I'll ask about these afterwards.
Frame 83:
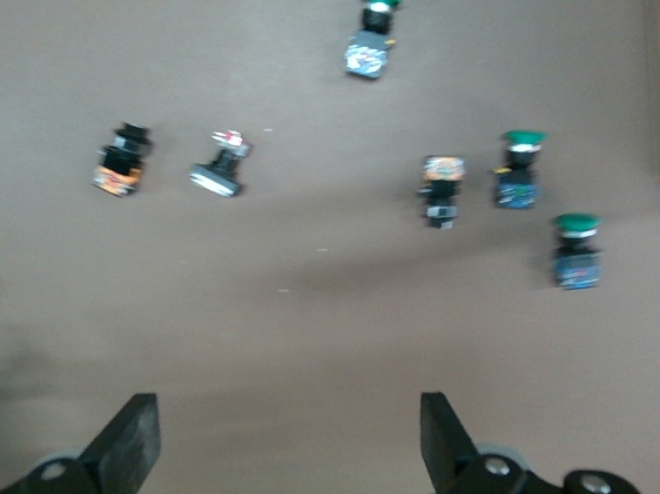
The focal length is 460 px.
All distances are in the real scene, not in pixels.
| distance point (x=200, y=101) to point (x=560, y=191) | 40.1 centimetres |
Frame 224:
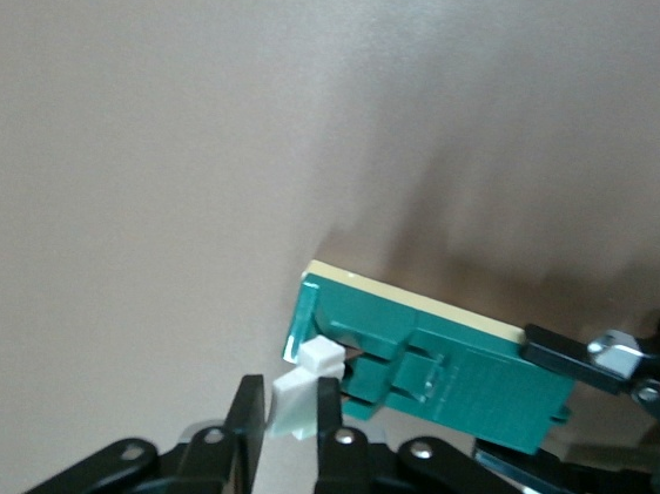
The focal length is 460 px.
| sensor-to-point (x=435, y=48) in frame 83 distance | 46.1 centimetres |
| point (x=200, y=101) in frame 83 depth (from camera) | 47.9 centimetres |
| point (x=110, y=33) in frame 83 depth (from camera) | 46.2 centimetres |
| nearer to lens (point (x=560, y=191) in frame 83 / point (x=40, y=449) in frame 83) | point (x=560, y=191) in frame 83 |
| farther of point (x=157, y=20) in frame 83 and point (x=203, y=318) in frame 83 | point (x=203, y=318) in frame 83 |
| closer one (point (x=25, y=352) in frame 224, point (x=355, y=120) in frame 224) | point (x=355, y=120) in frame 224 |
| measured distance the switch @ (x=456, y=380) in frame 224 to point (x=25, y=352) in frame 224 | 25.7 centimetres |
